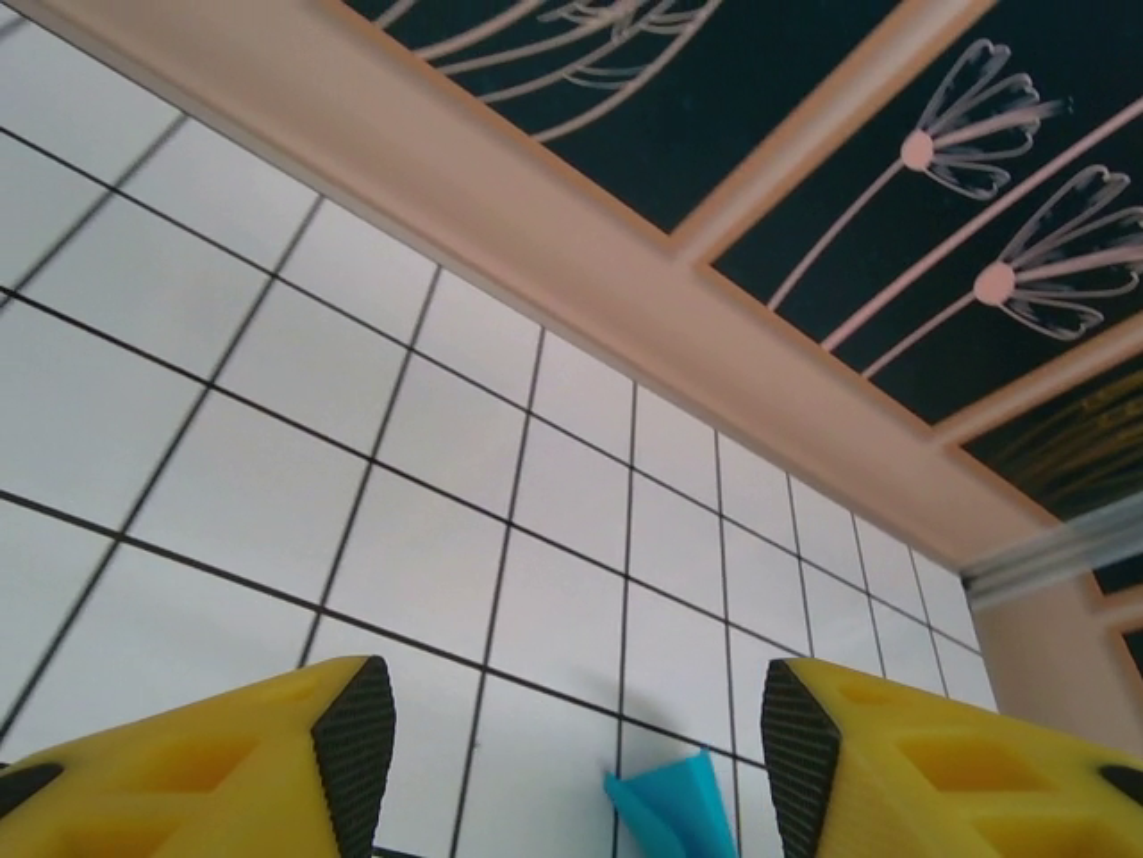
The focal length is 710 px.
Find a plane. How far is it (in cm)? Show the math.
Location: (677, 807)
Opposite edges: (625, 827), (722, 802)
Size in the image = √((722 − 625)² + (827 − 802)²) = 100 px
True size ≈ 5.9 cm
Depth = focal length × true size / size in the image = 710 × 5.9 / 100 = 41.9 cm
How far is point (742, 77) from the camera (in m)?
0.48
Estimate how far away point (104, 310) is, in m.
0.38
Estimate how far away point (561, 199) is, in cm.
55.4
